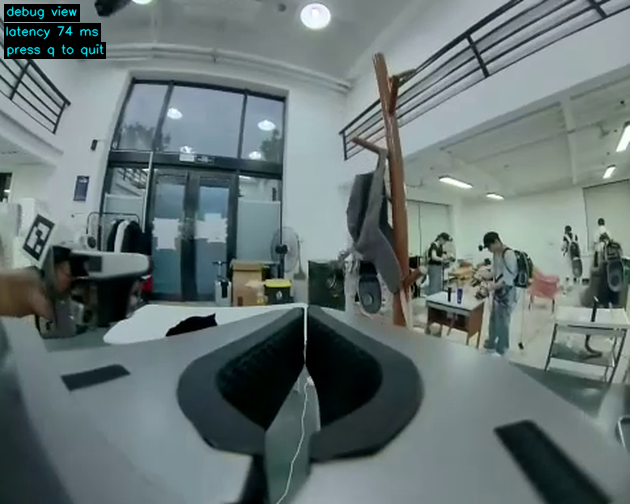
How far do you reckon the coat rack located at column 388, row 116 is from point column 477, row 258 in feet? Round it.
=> 24 feet
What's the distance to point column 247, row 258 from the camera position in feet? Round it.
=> 12 feet
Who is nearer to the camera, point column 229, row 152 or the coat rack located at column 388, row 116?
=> the coat rack located at column 388, row 116
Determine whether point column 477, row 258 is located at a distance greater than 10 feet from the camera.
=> yes
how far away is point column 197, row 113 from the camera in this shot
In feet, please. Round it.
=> 10 feet
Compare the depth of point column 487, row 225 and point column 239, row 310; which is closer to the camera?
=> point column 239, row 310
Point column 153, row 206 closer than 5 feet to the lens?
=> no
